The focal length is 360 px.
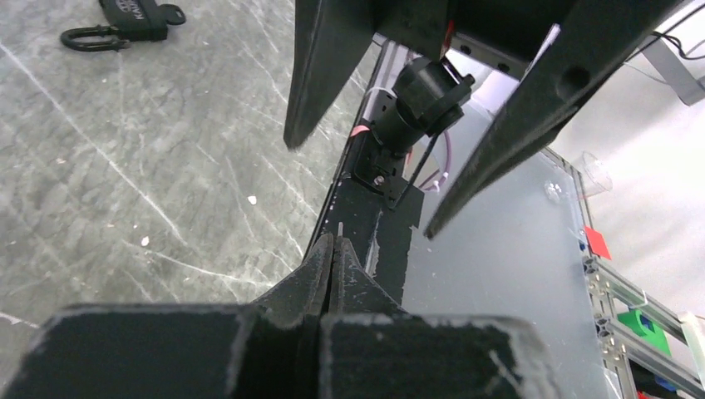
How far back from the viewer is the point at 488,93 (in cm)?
74.0

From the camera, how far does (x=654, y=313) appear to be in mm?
693

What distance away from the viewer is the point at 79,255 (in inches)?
10.59

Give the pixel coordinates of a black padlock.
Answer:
[129, 12]

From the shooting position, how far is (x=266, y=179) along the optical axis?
1.278 feet

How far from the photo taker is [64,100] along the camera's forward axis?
31.6 cm

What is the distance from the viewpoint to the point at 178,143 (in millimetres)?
355

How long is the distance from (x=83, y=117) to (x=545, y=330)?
2.034 ft

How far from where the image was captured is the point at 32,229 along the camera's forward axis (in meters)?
0.261

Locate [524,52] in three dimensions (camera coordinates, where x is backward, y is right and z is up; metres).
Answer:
(-0.158, 0.077, 0.066)

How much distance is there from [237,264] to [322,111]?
20.3 centimetres

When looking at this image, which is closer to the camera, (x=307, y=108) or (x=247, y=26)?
(x=307, y=108)

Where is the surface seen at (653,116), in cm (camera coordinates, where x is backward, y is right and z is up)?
(-88.5, 75.2, 21.2)

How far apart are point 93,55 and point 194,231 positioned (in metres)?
0.209

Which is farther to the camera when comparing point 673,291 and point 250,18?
point 673,291

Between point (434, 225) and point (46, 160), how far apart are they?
316 millimetres

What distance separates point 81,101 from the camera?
0.324 meters

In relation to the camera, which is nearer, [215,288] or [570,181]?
[215,288]
